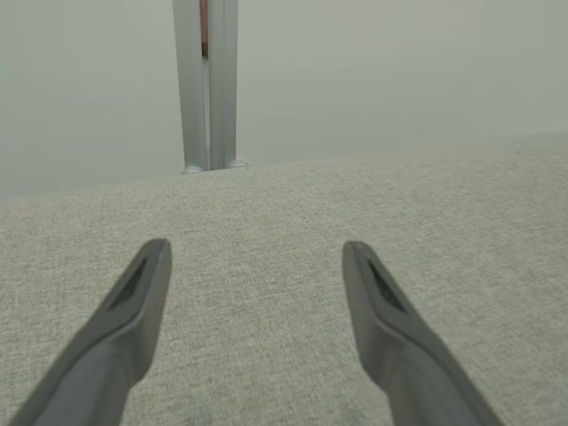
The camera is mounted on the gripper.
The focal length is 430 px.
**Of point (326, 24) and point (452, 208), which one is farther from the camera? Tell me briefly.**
That would be point (326, 24).

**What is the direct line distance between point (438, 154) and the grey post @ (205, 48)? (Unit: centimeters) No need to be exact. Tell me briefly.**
About 35 centimeters.

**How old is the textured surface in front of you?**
I can't tell from a photo.

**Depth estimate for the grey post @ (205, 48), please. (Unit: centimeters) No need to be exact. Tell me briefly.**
I'd estimate 56 centimeters.

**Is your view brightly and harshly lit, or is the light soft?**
The light is soft and even, with no harsh shadows.

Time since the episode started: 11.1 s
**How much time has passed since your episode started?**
It has been 11.1 s since the episode started.

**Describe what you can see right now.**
My two grey gripper fingers reach in from the bottom corners, held apart over a flat, speckled grey surface. Behind it is a plain pale background, with upright grey metal posts standing near the far edge and a bit of something reddish showing between them at the top.

